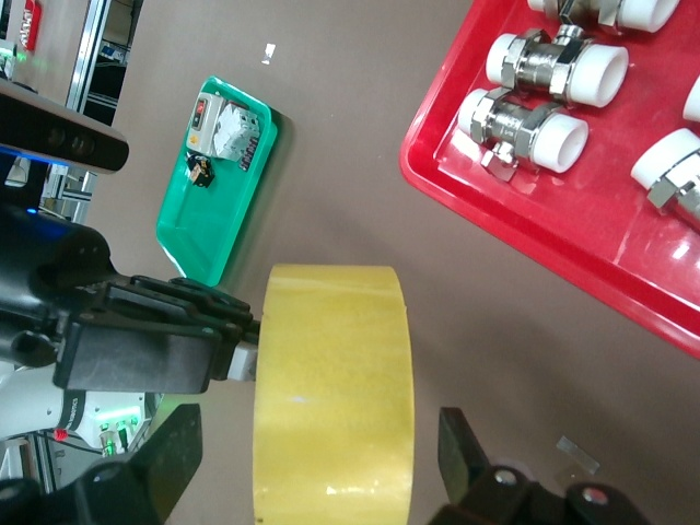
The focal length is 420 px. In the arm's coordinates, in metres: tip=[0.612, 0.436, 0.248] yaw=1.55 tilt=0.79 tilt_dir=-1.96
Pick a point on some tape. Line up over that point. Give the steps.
Tape: at (331, 404)
Where the gripper would land: (548, 366)
Error right in the picture ≈ 0.031 m (as if seen from straight overhead; perspective puts the point's pixel left of the landing spot)
Error up in the picture ≈ 0.013 m (as if seen from straight overhead; perspective puts the point's pixel below the landing spot)
Picture right, in the arm's axes = (cos(yaw), sin(yaw)) = (cos(1.55), sin(1.55)) = (0.021, 1.000)
Picture up, in the arm's axes = (-sin(yaw), cos(yaw)) = (-1.000, 0.021)
Move = error right · picture right + error up · picture up = 0.031 · (0.021, 1.000) + 0.013 · (-1.000, 0.021) = (-0.012, 0.031) m
Target = tip + move = (0.612, 0.436) + (-0.012, 0.031) = (0.600, 0.467) m
Length of the move = √((-0.012)² + 0.031²) = 0.033 m
Lined up before the move (within 0.02 m)? 0.033 ≥ 0.02, so no
